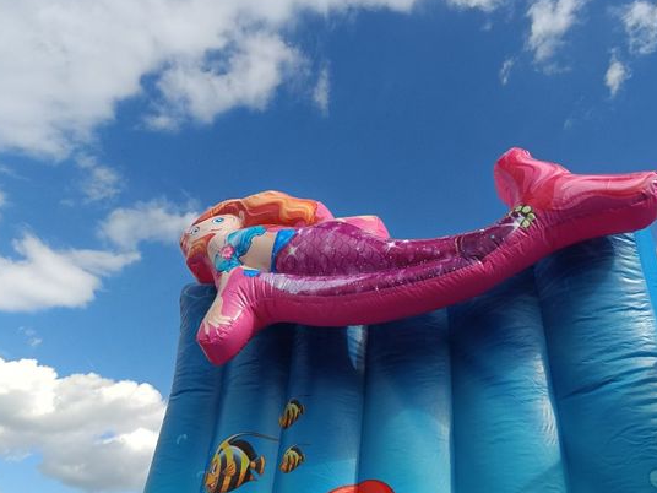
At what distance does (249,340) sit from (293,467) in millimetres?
643

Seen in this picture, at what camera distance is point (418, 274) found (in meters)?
2.35

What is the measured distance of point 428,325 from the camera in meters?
2.58

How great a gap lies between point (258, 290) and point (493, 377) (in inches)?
39.5

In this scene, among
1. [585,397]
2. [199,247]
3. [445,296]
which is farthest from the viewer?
[199,247]

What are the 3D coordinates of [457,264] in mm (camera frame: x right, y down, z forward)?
(478, 69, 2318)

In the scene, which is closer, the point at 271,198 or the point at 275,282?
the point at 275,282

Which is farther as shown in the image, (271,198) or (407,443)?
(271,198)

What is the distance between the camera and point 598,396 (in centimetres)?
195

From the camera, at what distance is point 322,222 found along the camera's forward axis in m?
2.90

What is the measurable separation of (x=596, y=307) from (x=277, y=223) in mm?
1631

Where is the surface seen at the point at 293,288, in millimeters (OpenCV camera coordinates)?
(-141, 177, 2563)

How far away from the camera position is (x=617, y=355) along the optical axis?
199 centimetres

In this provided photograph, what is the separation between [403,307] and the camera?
7.77ft

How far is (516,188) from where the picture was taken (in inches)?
102

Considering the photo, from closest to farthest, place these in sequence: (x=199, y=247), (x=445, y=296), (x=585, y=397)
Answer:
1. (x=585, y=397)
2. (x=445, y=296)
3. (x=199, y=247)

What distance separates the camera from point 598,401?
1.94 m

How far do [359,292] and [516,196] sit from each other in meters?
0.78

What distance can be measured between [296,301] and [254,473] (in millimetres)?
700

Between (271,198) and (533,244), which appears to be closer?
(533,244)

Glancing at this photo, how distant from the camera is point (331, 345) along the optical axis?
2.73m

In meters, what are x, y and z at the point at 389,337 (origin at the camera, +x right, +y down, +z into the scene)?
(0.26, 0.39, 2.62)

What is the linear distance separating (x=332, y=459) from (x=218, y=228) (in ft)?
4.39
